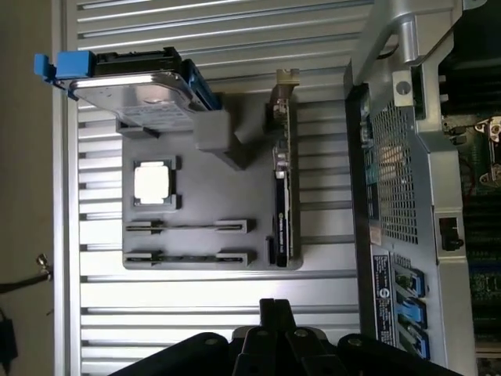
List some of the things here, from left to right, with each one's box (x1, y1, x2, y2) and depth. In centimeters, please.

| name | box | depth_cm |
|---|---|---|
| gray plastic tray | [122, 95, 302, 270] | 37.1 |
| silver metal computer case | [344, 0, 487, 375] | 21.3 |

